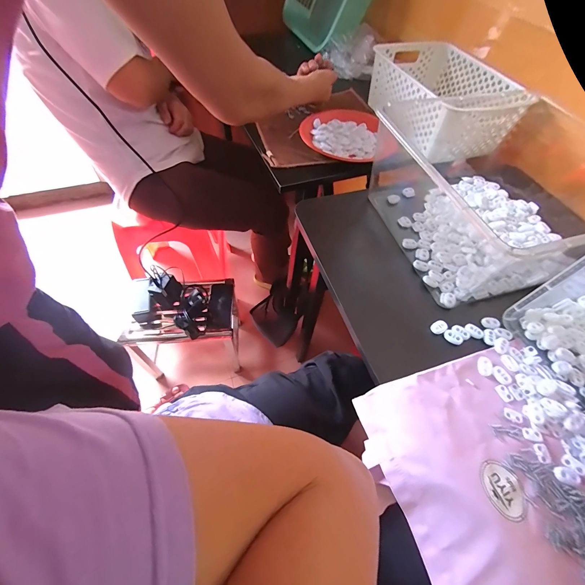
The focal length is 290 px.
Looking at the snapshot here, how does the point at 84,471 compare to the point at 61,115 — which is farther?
the point at 61,115

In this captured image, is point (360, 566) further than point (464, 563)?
No

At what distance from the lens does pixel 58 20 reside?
475 millimetres

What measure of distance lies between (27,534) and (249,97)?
434 mm

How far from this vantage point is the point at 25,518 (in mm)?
98

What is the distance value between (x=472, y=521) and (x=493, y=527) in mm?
16

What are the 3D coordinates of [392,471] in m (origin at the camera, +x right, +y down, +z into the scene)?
(0.102, 0.181, 0.292)

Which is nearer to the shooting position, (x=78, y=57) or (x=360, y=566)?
(x=360, y=566)

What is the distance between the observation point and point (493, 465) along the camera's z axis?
11.37 inches

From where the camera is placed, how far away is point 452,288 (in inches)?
16.11

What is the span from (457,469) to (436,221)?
357 millimetres

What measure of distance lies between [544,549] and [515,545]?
0.097 feet

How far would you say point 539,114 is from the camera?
54.3 cm

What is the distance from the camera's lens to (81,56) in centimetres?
57.3

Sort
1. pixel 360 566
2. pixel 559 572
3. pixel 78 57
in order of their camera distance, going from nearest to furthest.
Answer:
1. pixel 360 566
2. pixel 559 572
3. pixel 78 57

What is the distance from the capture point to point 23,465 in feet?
0.355

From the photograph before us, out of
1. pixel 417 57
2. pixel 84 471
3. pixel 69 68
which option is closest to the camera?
pixel 84 471

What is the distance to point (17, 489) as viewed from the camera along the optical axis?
4.02 inches

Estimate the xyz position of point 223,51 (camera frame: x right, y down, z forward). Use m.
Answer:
(-0.072, -0.250, 0.299)

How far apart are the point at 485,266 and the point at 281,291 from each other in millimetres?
644

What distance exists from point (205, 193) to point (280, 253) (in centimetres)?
32.4

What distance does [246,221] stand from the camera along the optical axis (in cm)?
90.2

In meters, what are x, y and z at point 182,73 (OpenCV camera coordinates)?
(-0.115, -0.228, 0.300)
